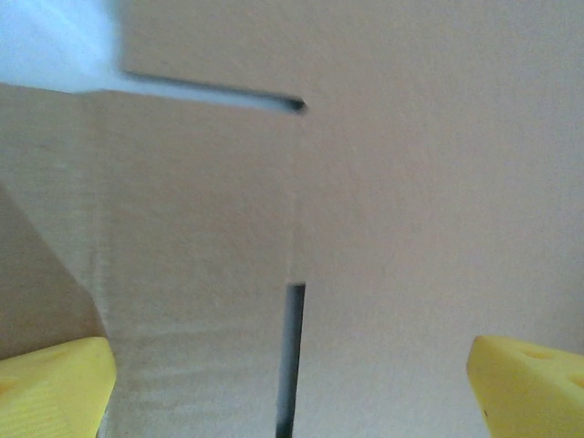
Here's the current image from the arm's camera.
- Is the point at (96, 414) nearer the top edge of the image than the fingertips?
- no
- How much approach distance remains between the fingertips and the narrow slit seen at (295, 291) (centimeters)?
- 2.8 cm
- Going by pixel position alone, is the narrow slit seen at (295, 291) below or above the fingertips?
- above
